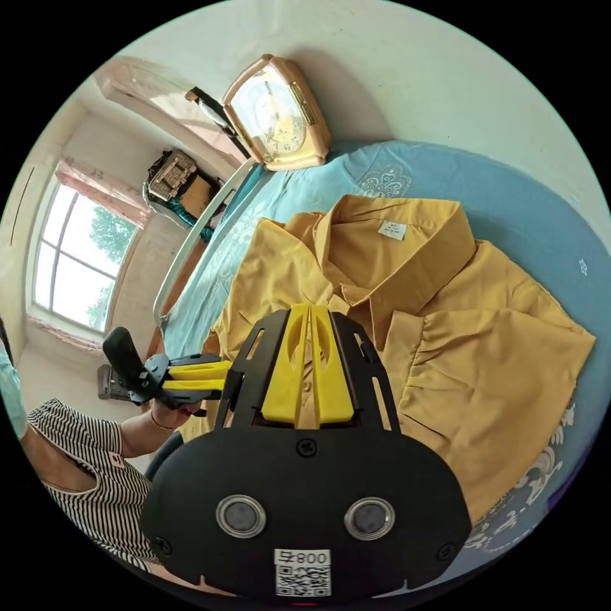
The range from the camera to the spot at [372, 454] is 4 centimetres.
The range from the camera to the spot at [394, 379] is 16 centimetres.
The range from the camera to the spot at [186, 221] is 154 centimetres.
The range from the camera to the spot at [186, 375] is 17 centimetres.
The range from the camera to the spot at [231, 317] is 33 centimetres.
